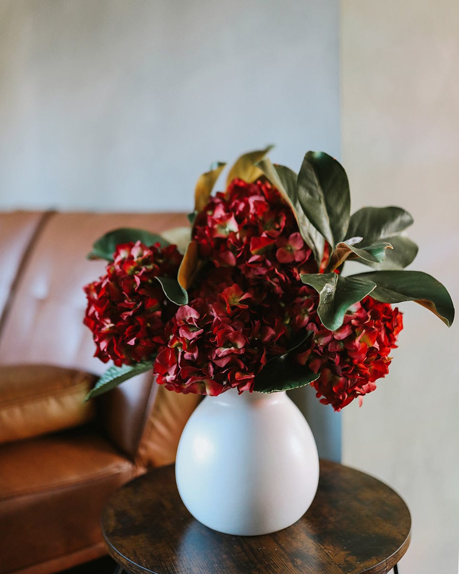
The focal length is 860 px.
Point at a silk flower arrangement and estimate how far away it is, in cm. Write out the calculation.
Position in the image: (262, 288)
Edges: (87, 314), (431, 276)
Size in the image = √((431 - 87)² + (314 - 276)²) = 346 px
True size ≈ 42.1 cm
Depth = focal length × true size / size in the image = 860 × 42.1 / 346 = 104.6 cm
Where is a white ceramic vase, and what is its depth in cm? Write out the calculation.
Position in the image: (246, 462)
Edges: (244, 535), (249, 392)
Size in the image = √((249 - 244)² + (535 - 392)²) = 143 px
True size ≈ 18.0 cm
Depth = focal length × true size / size in the image = 860 × 18.0 / 143 = 108.3 cm
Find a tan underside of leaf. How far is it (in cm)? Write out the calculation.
Position in the image: (206, 186)
Edges: (194, 210), (219, 163)
Size in the image = √((219 - 194)² + (210 - 163)²) = 53 px
True size ≈ 7.3 cm
Depth = focal length × true size / size in the image = 860 × 7.3 / 53 = 118.5 cm
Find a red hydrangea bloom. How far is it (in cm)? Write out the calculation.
Position in the image: (221, 336)
Edges: (166, 387), (272, 294)
Size in the image = √((272 - 166)² + (387 - 294)²) = 141 px
True size ≈ 16.6 cm
Depth = focal length × true size / size in the image = 860 × 16.6 / 141 = 101.2 cm
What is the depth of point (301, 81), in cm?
141.4
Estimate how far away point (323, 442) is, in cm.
143.2
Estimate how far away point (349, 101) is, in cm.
132.4
